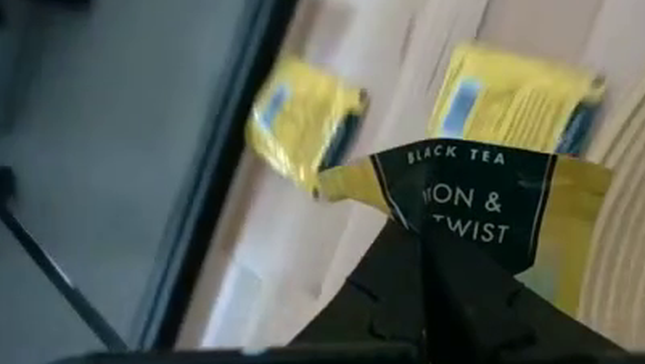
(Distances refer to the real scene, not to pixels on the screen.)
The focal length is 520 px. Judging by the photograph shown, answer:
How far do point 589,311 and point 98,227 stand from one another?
6.807ft

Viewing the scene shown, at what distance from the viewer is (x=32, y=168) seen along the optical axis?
8.018 feet

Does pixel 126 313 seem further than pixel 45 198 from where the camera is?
No

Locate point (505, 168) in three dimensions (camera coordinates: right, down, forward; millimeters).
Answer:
(35, -3, 96)

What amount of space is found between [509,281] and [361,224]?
204 millimetres

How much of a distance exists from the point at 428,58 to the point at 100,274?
1985 mm

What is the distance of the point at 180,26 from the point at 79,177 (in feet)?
2.546

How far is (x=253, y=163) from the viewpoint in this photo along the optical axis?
0.338m

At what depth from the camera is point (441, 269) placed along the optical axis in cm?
8.2

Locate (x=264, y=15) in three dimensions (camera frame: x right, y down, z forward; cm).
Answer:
(-3.5, -10.4, 32.3)

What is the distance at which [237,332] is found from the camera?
13.02 inches

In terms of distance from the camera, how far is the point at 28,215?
7.960ft

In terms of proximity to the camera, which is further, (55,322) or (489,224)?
(55,322)

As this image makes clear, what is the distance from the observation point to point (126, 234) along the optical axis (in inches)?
75.98

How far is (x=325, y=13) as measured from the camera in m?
0.313

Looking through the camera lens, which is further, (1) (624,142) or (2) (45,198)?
(2) (45,198)

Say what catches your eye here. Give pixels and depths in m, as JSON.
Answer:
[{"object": "yellow sachet", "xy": [491, 206], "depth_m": 0.096}]

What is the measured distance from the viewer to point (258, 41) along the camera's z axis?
32.6cm
